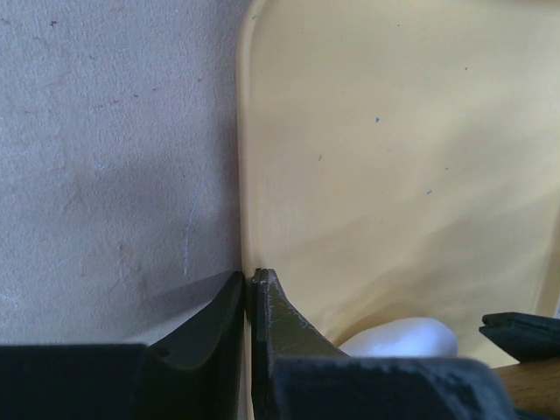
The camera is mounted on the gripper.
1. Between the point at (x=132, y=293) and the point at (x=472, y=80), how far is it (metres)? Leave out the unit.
0.172
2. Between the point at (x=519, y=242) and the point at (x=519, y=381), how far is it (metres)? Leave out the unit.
0.124
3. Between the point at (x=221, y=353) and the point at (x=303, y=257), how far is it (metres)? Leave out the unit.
0.091
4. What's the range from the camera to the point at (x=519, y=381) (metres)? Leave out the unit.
0.134
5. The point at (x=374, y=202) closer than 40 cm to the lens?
yes
